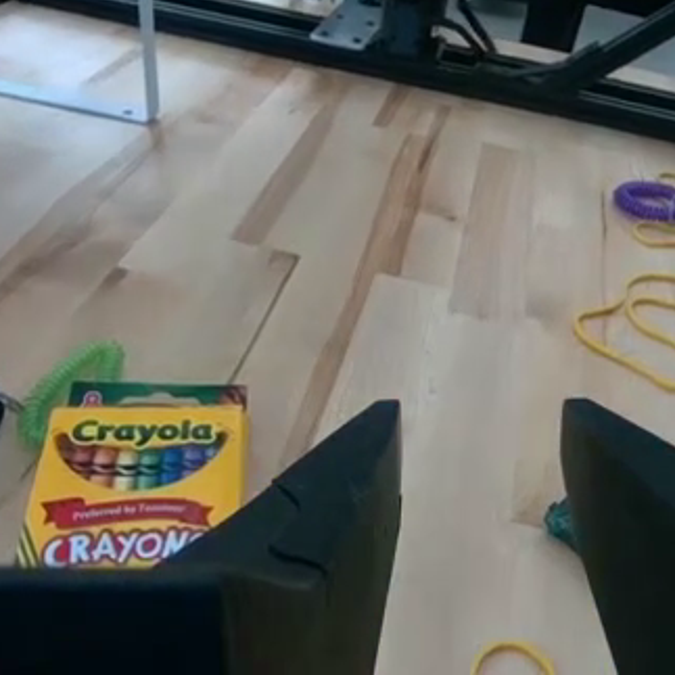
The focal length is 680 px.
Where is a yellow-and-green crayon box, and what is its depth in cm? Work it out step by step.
Pixel: (138, 477)
Edge pixels: (32, 486), (241, 486)
Apparent size = 241 - 32 = 209 px
Actual size ≈ 7.1 cm
Depth = focal length × actual size / apparent size = 680 × 7.1 / 209 = 23.1 cm
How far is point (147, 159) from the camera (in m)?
0.44
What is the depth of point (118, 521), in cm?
23.1
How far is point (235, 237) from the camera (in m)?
0.39
